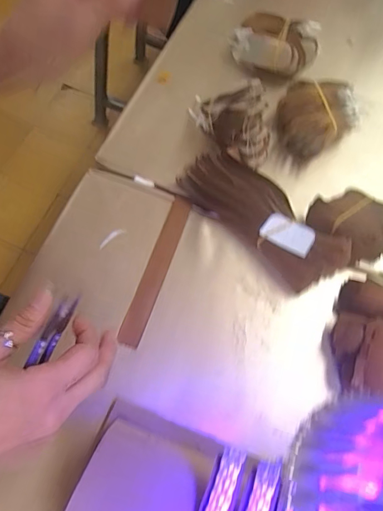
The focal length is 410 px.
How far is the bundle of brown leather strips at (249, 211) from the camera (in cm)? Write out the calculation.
Endpoints: (186, 168), (332, 275)
Actual span: about 18.8 cm
Span in the image = sqrt((332 - 186)^2 + (275 - 168)^2) = 181 px
Distance = focal length * actual span / span in the image = 410 * 18.8 / 181 = 42.6 cm
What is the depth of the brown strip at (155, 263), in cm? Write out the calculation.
Endpoints: (185, 201), (125, 346)
Actual span: about 16.0 cm
Span in the image = sqrt((185 - 125)^2 + (346 - 201)^2) = 157 px
Distance = focal length * actual span / span in the image = 410 * 16.0 / 157 = 41.8 cm
